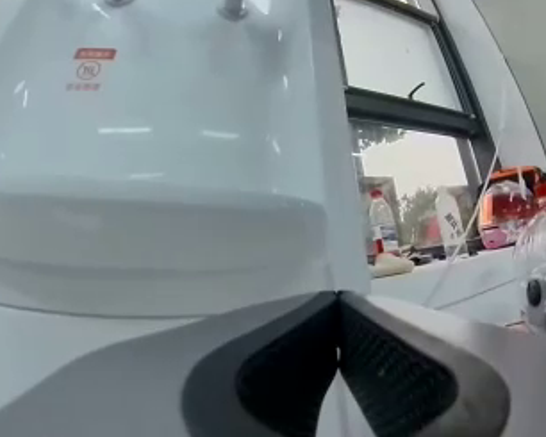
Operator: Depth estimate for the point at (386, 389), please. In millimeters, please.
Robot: 80
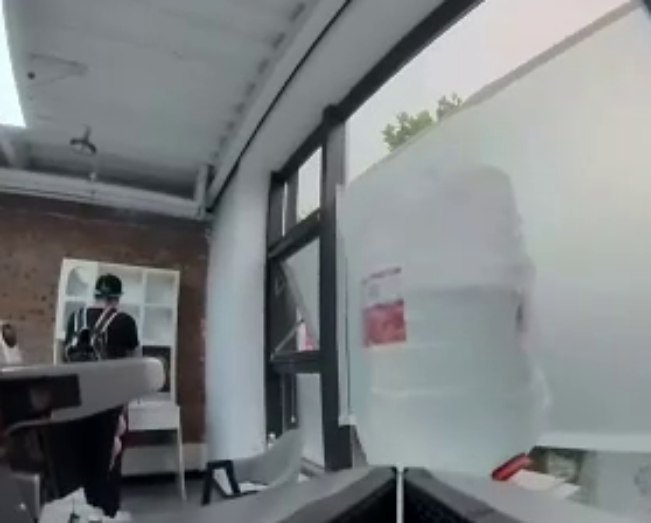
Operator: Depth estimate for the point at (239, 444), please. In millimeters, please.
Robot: 2235
